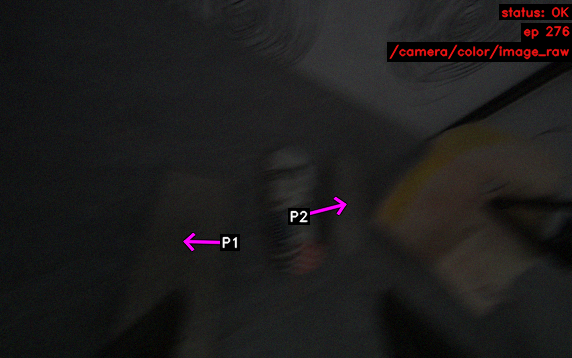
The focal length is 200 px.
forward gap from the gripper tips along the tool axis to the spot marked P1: 3 in
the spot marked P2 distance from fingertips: 9 in
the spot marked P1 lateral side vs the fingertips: left
